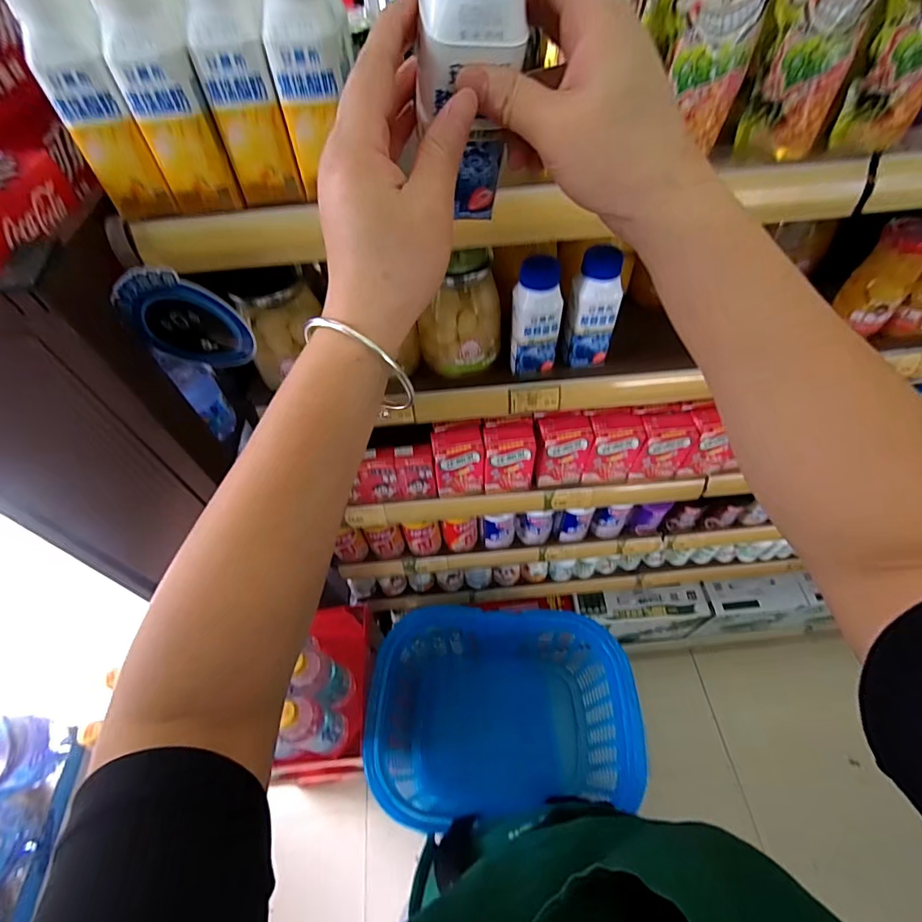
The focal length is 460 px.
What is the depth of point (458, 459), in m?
0.613
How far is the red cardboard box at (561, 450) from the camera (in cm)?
64.4
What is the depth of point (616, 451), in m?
0.618
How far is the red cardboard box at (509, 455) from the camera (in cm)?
63.6
